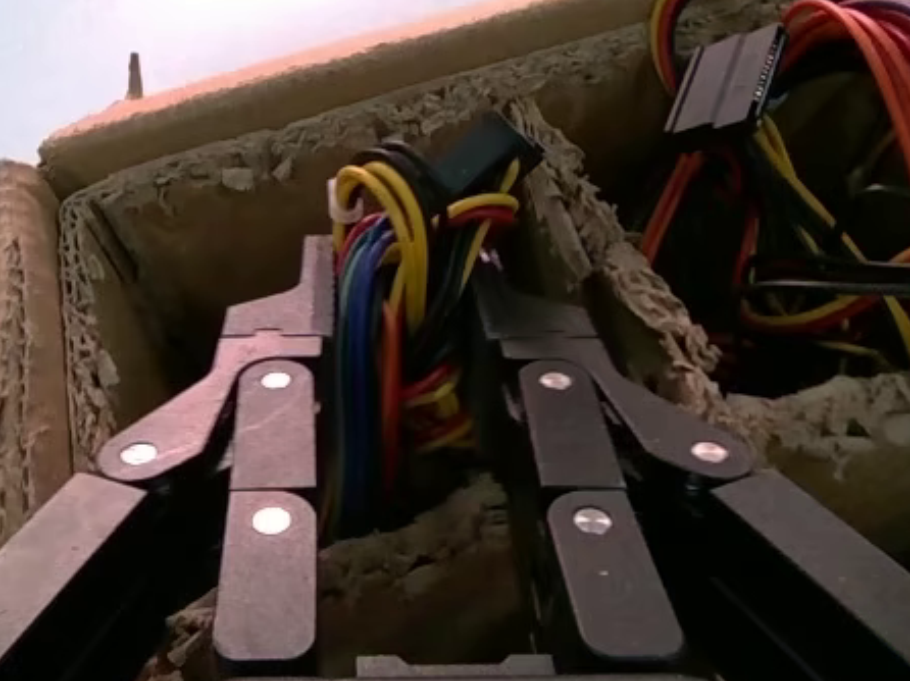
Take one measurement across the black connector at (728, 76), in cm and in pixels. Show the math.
Actual size ≈ 2.0 cm
Edge pixels: (705, 143), (743, 36)
Size in the image = sqrt((743 - 705)^2 + (143 - 36)^2) = 114 px
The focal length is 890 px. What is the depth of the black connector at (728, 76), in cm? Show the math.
Distance = focal length * actual size / size in the image = 890 * 2.0 / 114 = 15.6 cm
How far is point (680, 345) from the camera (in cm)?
15.0
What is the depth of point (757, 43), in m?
0.15
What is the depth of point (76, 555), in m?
0.09
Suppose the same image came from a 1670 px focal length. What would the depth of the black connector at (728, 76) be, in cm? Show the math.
Distance = focal length * actual size / size in the image = 1670 * 2.0 / 114 = 29.3 cm
